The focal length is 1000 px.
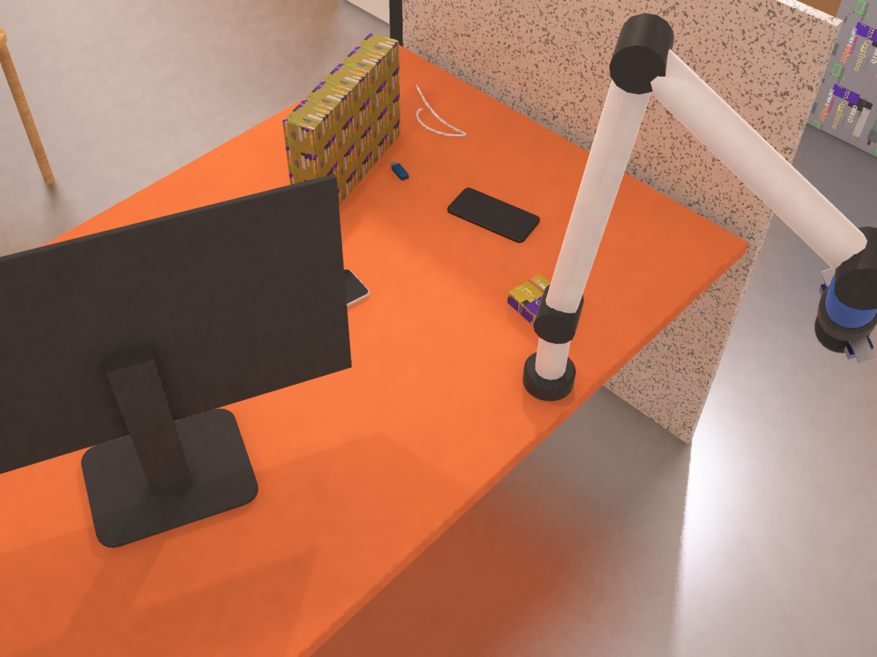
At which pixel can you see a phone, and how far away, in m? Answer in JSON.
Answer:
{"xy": [493, 214], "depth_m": 1.743}

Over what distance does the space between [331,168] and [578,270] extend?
570 mm

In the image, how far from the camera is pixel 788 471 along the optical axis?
2152 mm

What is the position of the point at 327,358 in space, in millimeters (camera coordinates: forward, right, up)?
(1333, -148, -40)

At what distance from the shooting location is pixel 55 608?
1259mm

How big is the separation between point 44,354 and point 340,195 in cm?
73.2

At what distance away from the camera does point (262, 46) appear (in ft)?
10.451

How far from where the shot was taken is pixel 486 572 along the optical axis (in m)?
1.984

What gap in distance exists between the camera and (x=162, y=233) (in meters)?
1.073

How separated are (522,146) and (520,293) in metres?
0.409

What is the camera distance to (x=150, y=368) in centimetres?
117.7

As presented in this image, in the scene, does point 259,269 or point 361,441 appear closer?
point 259,269

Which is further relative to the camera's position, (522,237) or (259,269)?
(522,237)

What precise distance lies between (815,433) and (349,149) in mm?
1238

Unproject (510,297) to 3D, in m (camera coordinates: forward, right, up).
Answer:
(1.600, 0.116, 0.050)

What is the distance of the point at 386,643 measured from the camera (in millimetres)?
1885

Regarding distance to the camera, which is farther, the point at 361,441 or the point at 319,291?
the point at 361,441

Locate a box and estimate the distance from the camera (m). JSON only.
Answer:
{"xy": [347, 117], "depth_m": 1.671}

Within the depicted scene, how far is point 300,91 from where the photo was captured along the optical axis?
3.029 metres
